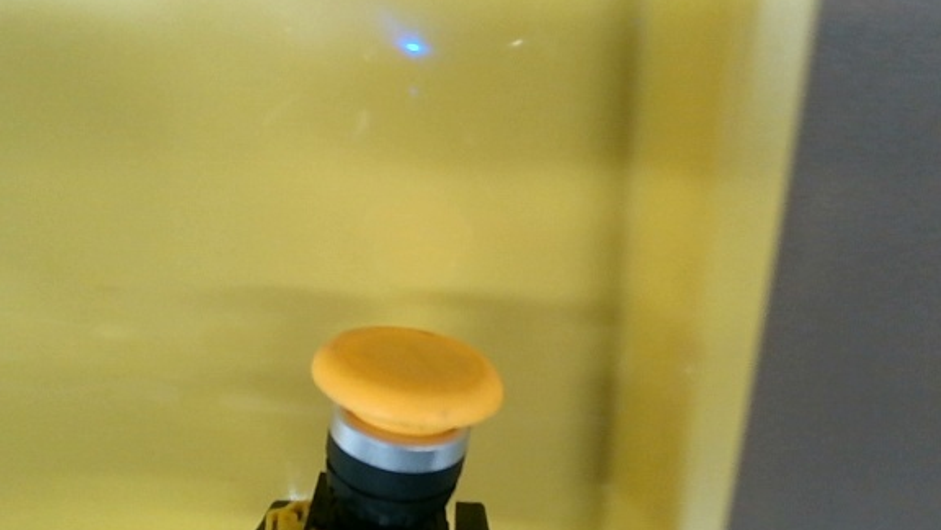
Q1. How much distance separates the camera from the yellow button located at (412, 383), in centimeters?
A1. 12.4 centimeters.

